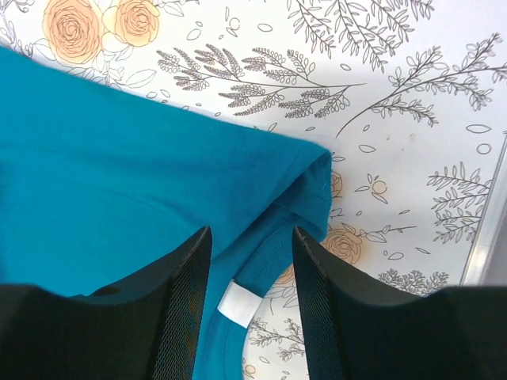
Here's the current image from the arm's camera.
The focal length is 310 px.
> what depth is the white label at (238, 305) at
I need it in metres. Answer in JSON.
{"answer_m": 0.204}
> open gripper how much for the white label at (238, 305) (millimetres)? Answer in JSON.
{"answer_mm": 23}
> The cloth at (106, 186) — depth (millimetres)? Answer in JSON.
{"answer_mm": 198}
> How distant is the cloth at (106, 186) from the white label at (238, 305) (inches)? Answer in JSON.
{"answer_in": 4.5}
